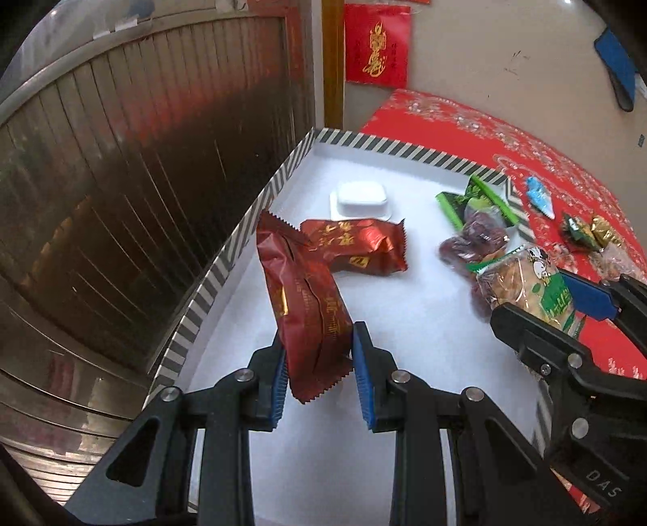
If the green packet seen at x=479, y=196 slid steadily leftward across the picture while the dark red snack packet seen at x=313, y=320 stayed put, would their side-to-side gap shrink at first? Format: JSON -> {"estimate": "yes"}
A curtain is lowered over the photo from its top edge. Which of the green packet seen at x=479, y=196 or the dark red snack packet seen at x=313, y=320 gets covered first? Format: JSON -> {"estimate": "the green packet"}
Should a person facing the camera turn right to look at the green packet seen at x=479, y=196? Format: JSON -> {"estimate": "no"}
